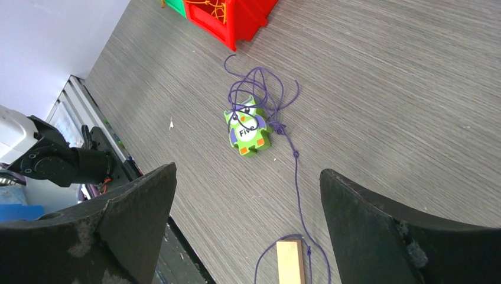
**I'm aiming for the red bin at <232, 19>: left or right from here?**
left

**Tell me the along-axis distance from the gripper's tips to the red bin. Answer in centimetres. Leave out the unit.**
23.3

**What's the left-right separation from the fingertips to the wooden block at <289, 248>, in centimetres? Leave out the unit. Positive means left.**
-4.3

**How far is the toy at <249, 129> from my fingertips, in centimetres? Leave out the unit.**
15.8

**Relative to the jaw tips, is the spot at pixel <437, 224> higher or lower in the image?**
lower

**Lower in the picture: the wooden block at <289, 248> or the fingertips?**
the wooden block at <289, 248>

